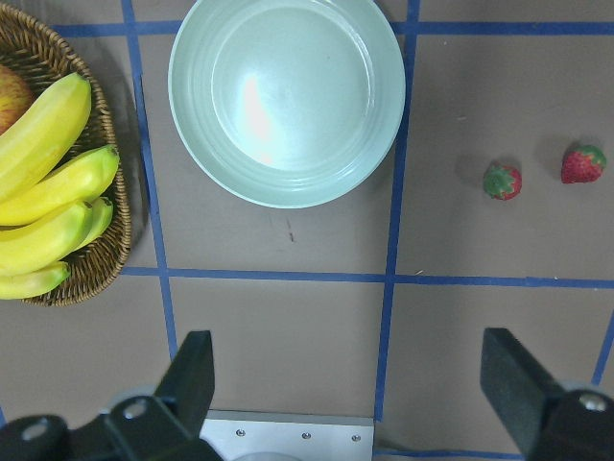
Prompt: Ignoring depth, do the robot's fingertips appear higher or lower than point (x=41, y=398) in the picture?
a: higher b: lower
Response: a

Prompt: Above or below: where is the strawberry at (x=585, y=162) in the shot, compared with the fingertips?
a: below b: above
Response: b

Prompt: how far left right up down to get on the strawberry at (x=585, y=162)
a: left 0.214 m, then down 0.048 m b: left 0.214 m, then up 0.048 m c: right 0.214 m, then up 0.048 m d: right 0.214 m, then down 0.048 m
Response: c

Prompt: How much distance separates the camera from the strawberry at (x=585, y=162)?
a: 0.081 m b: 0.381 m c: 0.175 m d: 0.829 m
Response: b

